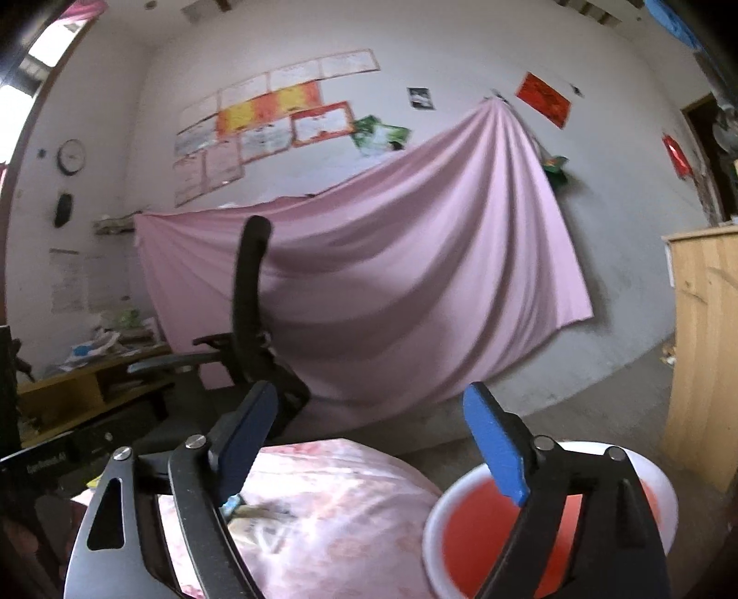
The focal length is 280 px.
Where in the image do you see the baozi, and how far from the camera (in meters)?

This image doesn't seem to have a baozi in it.

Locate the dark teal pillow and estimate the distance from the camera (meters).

This photo doesn't show any dark teal pillow.

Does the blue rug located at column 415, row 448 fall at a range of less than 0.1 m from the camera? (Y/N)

I can't tell, because I don't see any blue rug.

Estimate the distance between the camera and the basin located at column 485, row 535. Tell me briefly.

Around 0.222 m.

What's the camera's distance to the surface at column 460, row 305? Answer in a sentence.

The surface at column 460, row 305 sits about 1.063 m away.

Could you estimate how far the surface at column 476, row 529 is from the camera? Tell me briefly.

Looks like 0.227 m.

